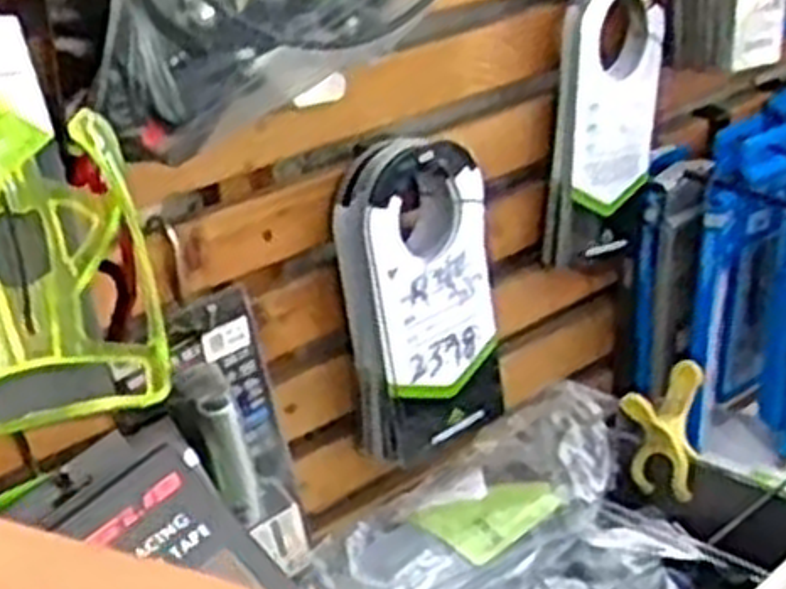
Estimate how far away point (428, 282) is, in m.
0.806
